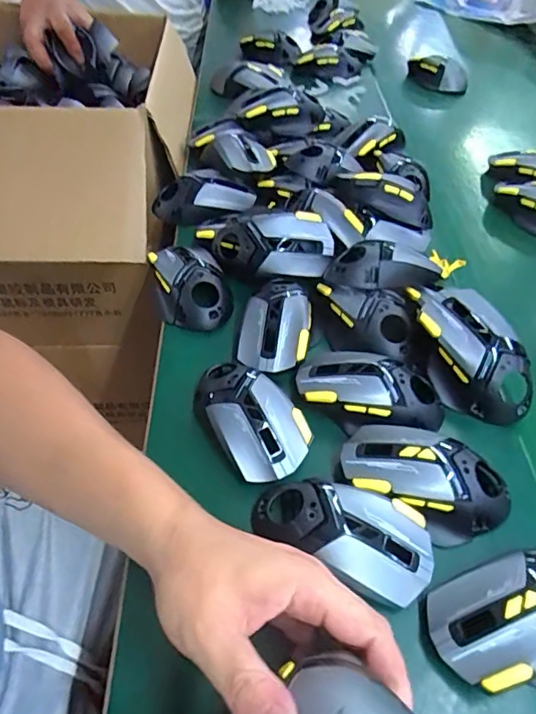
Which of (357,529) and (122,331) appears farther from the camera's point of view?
(122,331)

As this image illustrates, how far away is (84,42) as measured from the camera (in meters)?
0.739

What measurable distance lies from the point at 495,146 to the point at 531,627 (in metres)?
0.654

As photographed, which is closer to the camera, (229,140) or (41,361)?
(41,361)

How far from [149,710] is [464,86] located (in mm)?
964

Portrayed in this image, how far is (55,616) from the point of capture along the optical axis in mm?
412

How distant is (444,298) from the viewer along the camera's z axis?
0.435 meters

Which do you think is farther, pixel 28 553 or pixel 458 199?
pixel 458 199

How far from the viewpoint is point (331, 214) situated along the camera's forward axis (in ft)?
1.676

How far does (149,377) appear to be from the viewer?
894mm

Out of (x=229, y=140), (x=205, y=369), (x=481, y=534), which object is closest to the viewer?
(x=481, y=534)

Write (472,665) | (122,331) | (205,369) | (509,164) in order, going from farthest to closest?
(122,331) > (509,164) > (205,369) > (472,665)

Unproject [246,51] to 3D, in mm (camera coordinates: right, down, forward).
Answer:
(-39, -570, 962)

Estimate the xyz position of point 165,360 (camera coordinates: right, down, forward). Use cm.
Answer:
(-9.3, 0.4, 45.8)

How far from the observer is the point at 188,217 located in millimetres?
582

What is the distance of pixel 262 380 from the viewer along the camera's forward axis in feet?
1.311

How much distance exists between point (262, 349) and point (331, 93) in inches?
23.75

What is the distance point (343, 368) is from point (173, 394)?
14.5 cm

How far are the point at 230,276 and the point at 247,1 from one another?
1.028 metres

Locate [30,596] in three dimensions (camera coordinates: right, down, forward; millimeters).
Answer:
(-196, 198, 413)

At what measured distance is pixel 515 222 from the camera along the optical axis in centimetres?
61.6

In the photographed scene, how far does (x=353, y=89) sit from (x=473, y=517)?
721mm

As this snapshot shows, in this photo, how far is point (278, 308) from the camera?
1.477ft
